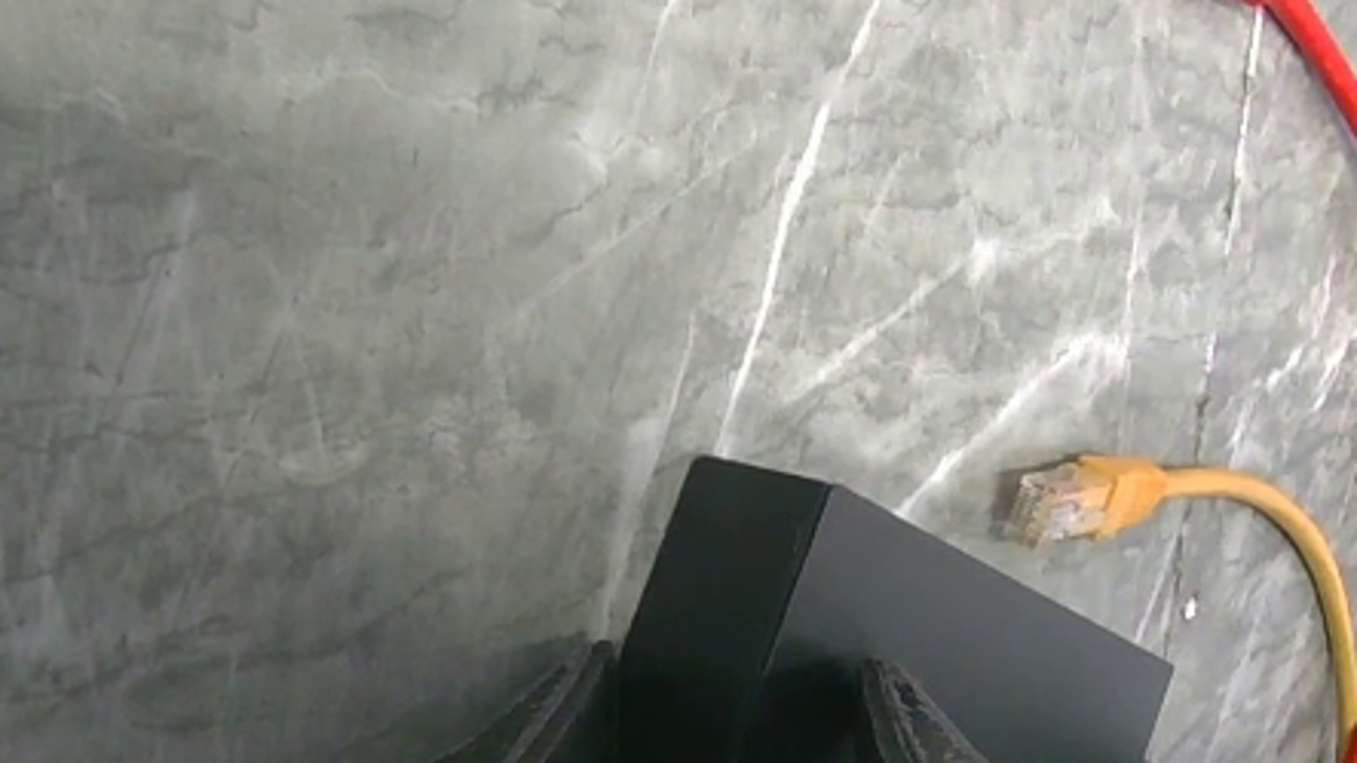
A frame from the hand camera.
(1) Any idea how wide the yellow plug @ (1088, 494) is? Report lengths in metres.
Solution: My estimate is 0.015 metres.
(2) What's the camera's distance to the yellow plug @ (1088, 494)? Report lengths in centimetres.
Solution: It's roughly 20.8 centimetres from the lens.
